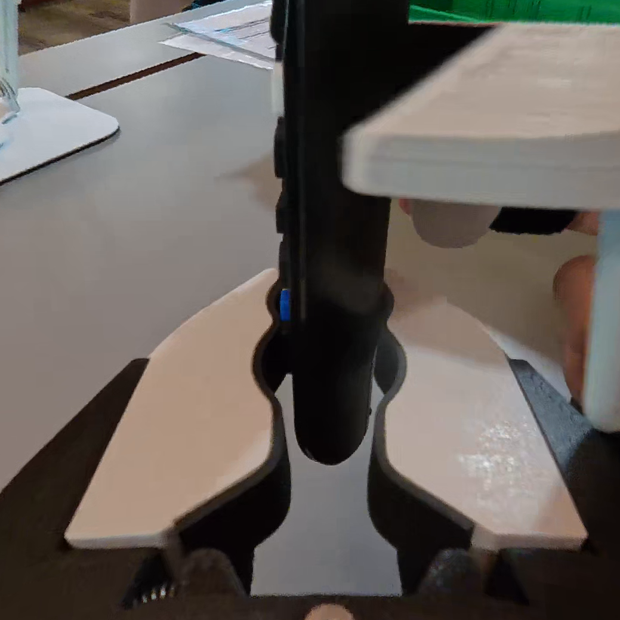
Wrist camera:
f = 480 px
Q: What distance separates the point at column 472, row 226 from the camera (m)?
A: Its depth is about 0.140 metres.
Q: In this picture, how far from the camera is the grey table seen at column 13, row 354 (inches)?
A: That's 9.8 inches.
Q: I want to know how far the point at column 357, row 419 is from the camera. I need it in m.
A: 0.111 metres from the camera.
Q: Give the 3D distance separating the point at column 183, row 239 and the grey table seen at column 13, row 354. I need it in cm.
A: ~11.5 centimetres
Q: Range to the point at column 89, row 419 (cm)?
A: Estimated at 8.3 centimetres.
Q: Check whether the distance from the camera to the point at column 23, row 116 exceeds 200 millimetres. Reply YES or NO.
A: YES
